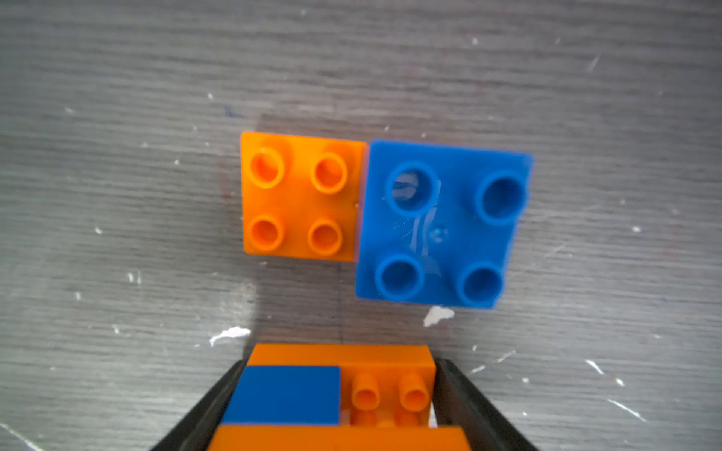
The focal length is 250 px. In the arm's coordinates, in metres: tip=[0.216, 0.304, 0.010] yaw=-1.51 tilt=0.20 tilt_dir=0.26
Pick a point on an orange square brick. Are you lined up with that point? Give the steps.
Orange square brick: at (299, 173)
Going straight down, the gripper lands at: (351, 370)
Gap right in the image ≈ -0.013 m
Gap up in the image ≈ 0.069 m
Image right, in the arm's axes = (cos(yaw), sin(yaw)) = (cos(-1.51), sin(-1.51)) = (0.061, -0.998)
Image up, in the arm's axes = (-sin(yaw), cos(yaw)) = (0.998, 0.061)
Move = gap right * image right + gap up * image up = -0.013 * (0.061, -0.998) + 0.069 * (0.998, 0.061) = (0.068, 0.017) m
New position = tip + move = (0.216, 0.304) + (0.068, 0.017) = (0.284, 0.321) m
Length of the move = sqrt(0.068^2 + 0.017^2) = 0.070 m
Lined up (within 0.02 m)? 0.070 >= 0.02, so no
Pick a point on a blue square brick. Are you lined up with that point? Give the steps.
Blue square brick: at (279, 395)
Going straight down, the gripper lands at: (351, 370)
Gap right in the image ≈ -0.020 m
Gap up in the image ≈ 0.009 m, ignoring height (the point only appears below the landing spot because of the viewpoint)
Image right, in the arm's axes = (cos(yaw), sin(yaw)) = (cos(-1.51), sin(-1.51)) = (0.061, -0.998)
Image up, in the arm's axes = (-sin(yaw), cos(yaw)) = (0.998, 0.061)
Move = gap right * image right + gap up * image up = -0.020 * (0.061, -0.998) + 0.009 * (0.998, 0.061) = (0.008, 0.021) m
New position = tip + move = (0.216, 0.304) + (0.008, 0.021) = (0.224, 0.325) m
Length of the move = sqrt(0.008^2 + 0.021^2) = 0.022 m
Lined up (within 0.02 m)? 0.022 >= 0.02, so no
